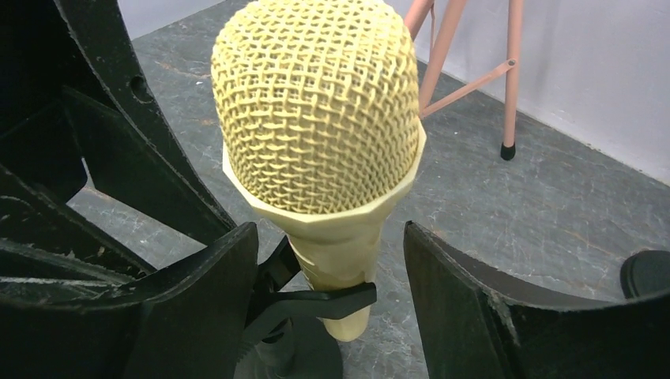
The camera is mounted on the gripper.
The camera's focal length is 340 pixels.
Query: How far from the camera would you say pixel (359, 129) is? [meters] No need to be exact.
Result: 0.07 meters
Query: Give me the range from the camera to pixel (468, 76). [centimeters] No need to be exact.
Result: 62 centimeters
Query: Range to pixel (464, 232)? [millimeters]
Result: 424 millimeters
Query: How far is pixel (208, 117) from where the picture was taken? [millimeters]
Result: 512 millimeters
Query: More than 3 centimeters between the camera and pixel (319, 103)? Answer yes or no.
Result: Yes
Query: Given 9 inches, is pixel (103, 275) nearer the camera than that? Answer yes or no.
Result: Yes
